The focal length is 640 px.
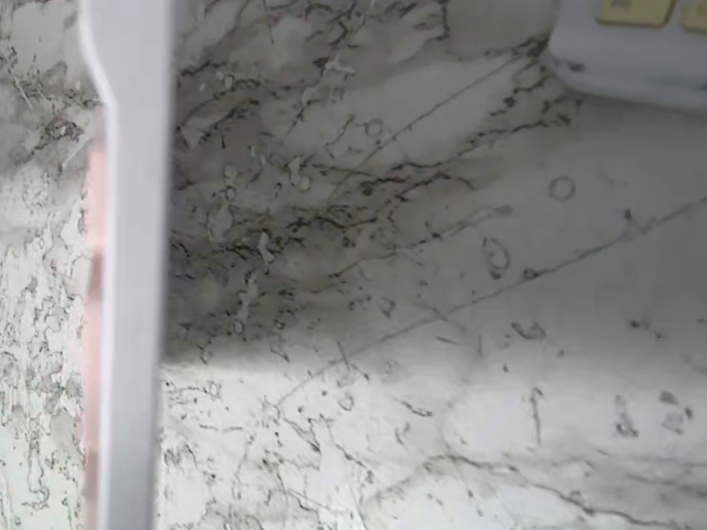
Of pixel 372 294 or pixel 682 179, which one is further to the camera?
pixel 372 294

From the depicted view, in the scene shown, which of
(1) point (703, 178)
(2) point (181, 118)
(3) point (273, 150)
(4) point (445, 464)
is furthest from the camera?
(2) point (181, 118)

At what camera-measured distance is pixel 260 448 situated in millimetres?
240

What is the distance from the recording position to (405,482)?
212 millimetres

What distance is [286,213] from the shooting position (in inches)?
9.19

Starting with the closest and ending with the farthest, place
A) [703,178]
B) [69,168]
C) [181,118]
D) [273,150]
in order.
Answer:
[703,178]
[273,150]
[181,118]
[69,168]

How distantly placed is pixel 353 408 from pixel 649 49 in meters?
0.118

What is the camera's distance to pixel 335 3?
0.733 ft

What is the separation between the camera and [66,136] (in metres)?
0.305

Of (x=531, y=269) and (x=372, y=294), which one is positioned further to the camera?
(x=372, y=294)

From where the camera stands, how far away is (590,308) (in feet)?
0.618

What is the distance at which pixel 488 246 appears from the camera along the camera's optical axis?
7.86 inches

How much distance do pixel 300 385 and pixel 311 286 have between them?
0.032 meters

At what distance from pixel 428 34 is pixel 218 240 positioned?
10.1 cm

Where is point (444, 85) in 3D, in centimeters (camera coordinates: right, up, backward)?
(2.3, 4.9, -20.6)

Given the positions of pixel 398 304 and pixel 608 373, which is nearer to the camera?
pixel 608 373

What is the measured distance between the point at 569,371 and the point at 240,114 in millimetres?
132

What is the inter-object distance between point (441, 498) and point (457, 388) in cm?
3.0

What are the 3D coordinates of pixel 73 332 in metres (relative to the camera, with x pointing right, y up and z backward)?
(-0.140, -0.033, -0.303)

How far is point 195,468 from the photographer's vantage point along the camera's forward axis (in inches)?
10.13

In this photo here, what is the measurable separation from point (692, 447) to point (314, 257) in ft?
0.342

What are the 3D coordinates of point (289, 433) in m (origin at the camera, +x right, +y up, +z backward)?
(-0.024, -0.055, -0.233)

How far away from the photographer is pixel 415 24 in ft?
0.689
